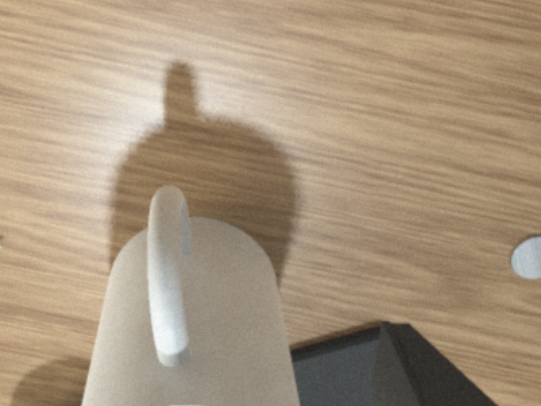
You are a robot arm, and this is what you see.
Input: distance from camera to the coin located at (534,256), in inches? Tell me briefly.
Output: I'd say 12 in.
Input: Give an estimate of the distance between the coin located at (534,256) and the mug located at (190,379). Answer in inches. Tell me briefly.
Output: Roughly 7 in.
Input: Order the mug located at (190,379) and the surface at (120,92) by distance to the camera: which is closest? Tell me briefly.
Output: The mug located at (190,379) is in front.
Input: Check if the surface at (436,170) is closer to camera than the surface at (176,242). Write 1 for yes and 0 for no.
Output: 0
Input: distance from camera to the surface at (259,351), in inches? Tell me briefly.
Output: 9 in from the camera.
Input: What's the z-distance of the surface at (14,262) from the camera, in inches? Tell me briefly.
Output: Roughly 11 in.
